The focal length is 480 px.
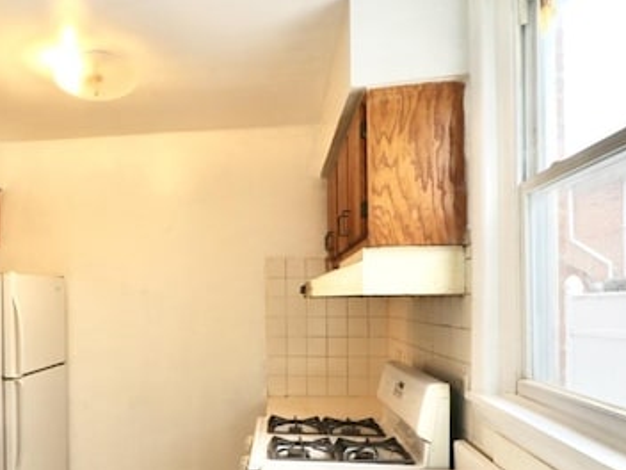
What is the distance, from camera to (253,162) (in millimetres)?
2906

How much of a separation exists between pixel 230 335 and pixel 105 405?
2.84 ft

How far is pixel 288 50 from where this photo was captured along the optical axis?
2.09 m

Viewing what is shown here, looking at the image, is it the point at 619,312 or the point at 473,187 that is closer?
the point at 619,312

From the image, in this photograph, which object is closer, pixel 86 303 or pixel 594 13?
pixel 594 13

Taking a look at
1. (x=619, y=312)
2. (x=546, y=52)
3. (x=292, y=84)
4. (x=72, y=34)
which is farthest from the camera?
(x=292, y=84)

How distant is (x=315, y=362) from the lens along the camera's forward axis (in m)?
2.77

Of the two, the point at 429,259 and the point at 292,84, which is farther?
the point at 292,84

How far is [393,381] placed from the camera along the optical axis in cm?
205

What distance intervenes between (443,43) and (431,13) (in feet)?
0.36

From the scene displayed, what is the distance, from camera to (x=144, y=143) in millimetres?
2896

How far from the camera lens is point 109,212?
2.83m

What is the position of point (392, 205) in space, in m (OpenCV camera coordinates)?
(0.24, -0.08, 1.64)

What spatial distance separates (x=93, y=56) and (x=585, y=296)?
1.84 m

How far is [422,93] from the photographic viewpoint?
1722 mm

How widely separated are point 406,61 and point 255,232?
142cm

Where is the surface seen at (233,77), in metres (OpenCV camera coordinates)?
(-0.38, -0.69, 2.29)

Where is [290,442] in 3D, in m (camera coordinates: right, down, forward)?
(-0.09, 0.83, 1.83)

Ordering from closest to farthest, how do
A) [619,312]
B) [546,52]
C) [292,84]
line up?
[619,312]
[546,52]
[292,84]

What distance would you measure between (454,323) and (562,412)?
59 centimetres

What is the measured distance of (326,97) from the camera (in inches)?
95.8

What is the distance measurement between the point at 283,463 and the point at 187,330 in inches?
53.9

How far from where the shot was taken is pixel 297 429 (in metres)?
2.02
